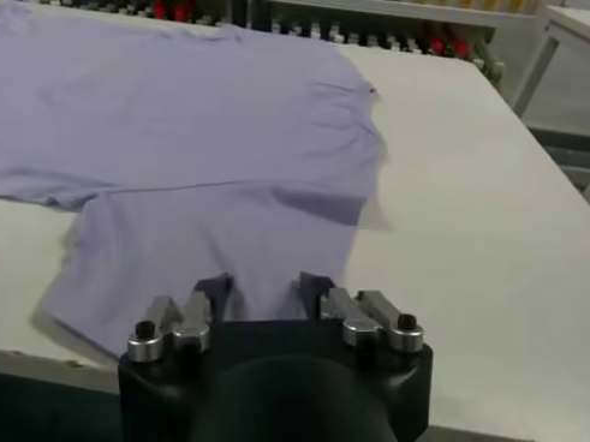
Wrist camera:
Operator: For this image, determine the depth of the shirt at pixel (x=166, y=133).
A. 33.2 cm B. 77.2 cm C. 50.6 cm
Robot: A
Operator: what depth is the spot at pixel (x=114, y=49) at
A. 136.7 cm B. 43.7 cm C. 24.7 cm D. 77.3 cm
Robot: B
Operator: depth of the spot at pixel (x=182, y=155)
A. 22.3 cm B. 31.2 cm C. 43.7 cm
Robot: B
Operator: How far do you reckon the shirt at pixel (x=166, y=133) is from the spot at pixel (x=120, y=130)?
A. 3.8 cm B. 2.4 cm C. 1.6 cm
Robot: A
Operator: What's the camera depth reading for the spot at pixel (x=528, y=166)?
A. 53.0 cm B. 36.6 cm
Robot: B
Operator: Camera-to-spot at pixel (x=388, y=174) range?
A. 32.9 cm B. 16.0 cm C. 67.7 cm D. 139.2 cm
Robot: A
